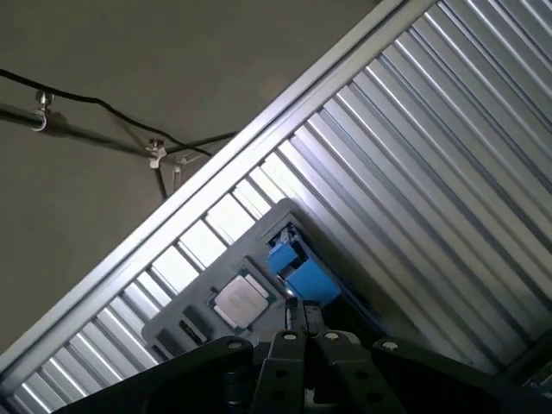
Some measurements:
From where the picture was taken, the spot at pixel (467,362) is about 0.347 m away.
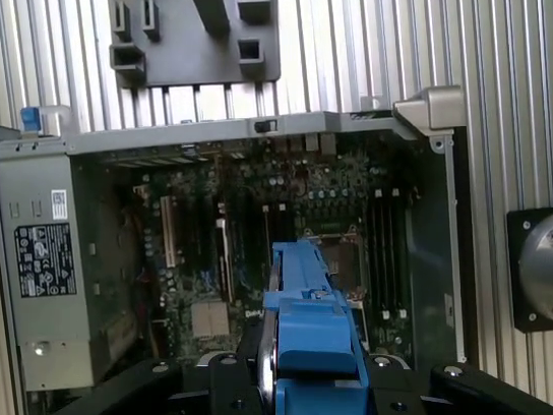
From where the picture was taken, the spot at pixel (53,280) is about 0.347 m away.
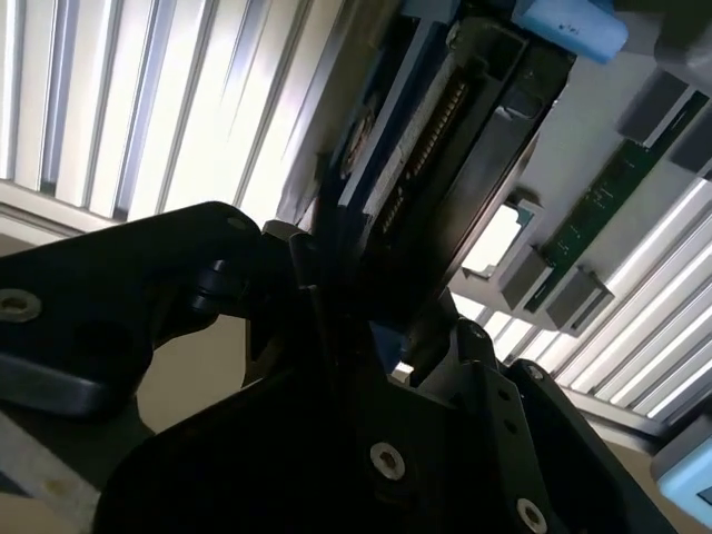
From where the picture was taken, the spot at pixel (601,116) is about 0.221 m away.
